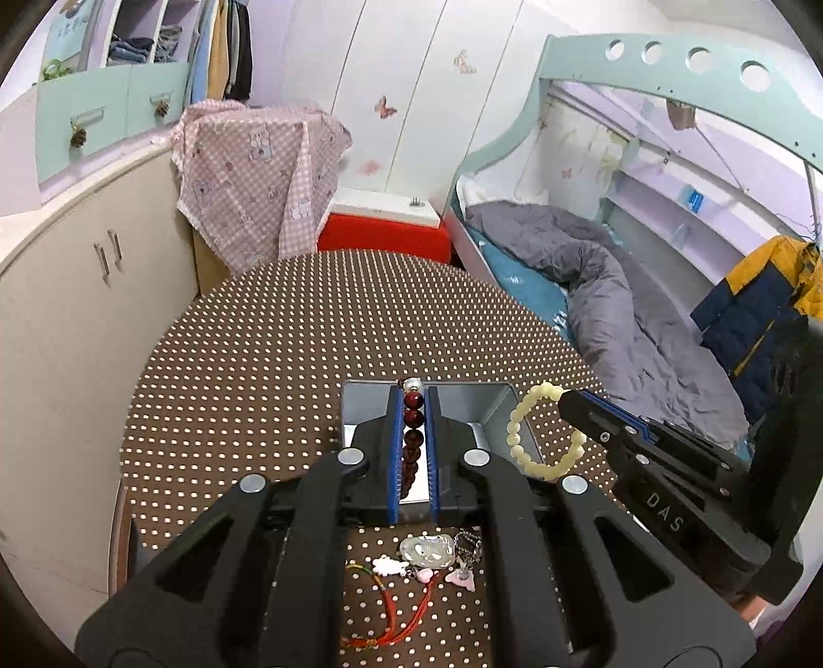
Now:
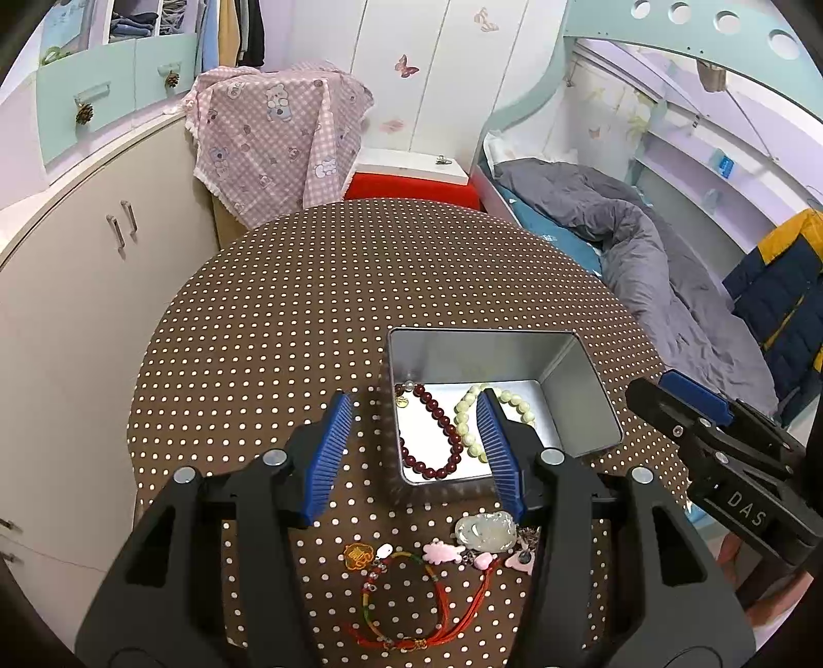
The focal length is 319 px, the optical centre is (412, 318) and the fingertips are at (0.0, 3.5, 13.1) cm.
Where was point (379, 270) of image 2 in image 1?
[342, 322]
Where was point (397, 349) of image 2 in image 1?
[351, 397]
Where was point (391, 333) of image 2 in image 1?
[345, 384]
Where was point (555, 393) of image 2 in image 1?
[495, 432]
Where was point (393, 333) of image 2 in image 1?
[346, 385]
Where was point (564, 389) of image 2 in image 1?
[501, 428]
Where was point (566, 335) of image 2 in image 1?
[502, 386]
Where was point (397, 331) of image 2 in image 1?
[350, 384]
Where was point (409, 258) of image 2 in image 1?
[369, 310]
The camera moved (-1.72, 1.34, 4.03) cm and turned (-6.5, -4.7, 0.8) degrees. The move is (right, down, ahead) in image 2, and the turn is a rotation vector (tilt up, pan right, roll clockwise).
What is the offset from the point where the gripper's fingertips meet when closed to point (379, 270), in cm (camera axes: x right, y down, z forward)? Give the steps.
Match in image 1: (342, 322)
Lens distortion: small
Without the rotation = (342, 322) rotated by (6.5, 4.7, -0.8) degrees = (369, 287)
Parallax in y = 287 − 270 = 17 px
Pixels from centre = 287 − 318 = -31 px
Depth = (focal length × move down − pixels from centre × move ahead) / parallax = (319 × 1.34 − (-31) × 4.03) / 17 = (427.46 − (-124.93)) / 17 = 552.39 / 17 = 32.5 cm
Right of the camera = (x − centre x) × depth / focal length = (379 − 412) × 32.5 / 319 = -3.4 cm
Down from the camera = (y − centre y) × depth / focal length = (270 − 318) × 32.5 / 319 = -4.9 cm
Offset = (right, down, depth) − fingertips = (-3.4, -4.9, 32.5) − (0.0, 3.5, 13.1) = (-3.4, -8.4, 19.4) cm
Is that point where the fingertips would close? no
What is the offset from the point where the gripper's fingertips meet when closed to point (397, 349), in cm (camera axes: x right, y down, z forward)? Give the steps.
Match in image 1: (351, 397)
Lens distortion: too large to triangulate
Depth by eye ≈ 19.9 cm
Right of the camera = (x − centre x) × depth / focal length = (397 − 412) × 19.9 / 319 = -0.9 cm
Down from the camera = (y − centre y) × depth / focal length = (349 − 318) × 19.9 / 319 = 1.9 cm
Offset = (right, down, depth) − fingertips = (-0.9, 1.9, 19.9) − (0.0, 3.5, 13.1) = (-0.9, -1.6, 6.8) cm
Is that point where the fingertips would close? no
